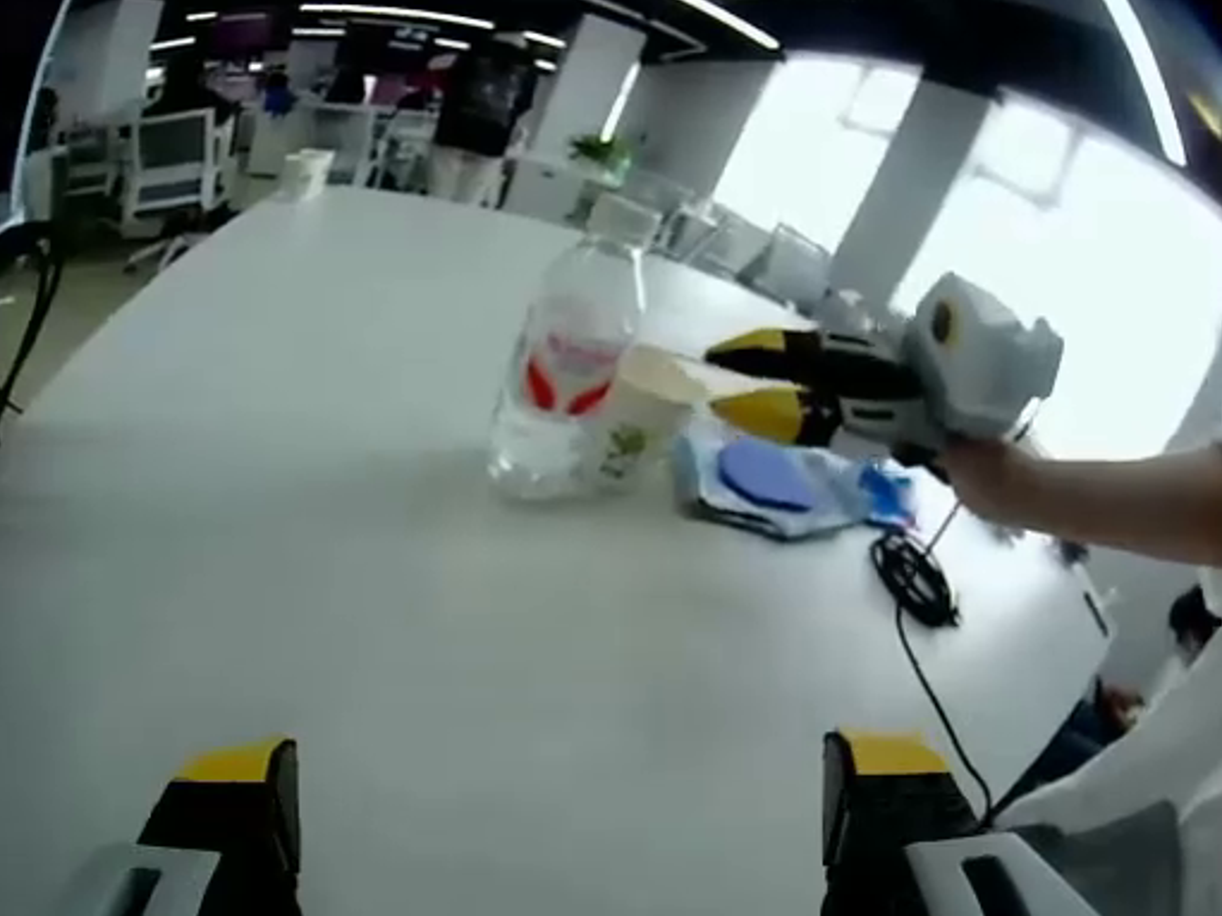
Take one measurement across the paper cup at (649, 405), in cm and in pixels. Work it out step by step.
Actual span ≈ 10.2 cm
Opposite edges: (604, 489), (676, 356)
Apparent span = √((676 - 604)² + (489 - 356)²) = 151 px
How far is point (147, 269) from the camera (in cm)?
164.2
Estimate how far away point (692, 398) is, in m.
0.296
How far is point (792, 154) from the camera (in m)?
2.826
